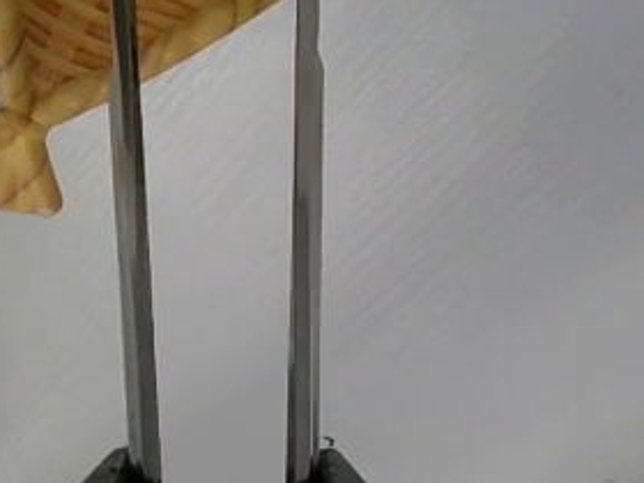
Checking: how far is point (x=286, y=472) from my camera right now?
around 13.2 inches
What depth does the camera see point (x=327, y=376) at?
around 12.7 inches
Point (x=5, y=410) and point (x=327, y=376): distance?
around 4.7 inches
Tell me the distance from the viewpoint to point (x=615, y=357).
around 13.1 inches
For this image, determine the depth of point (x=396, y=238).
around 11.4 inches
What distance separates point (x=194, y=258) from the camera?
around 11.2 inches
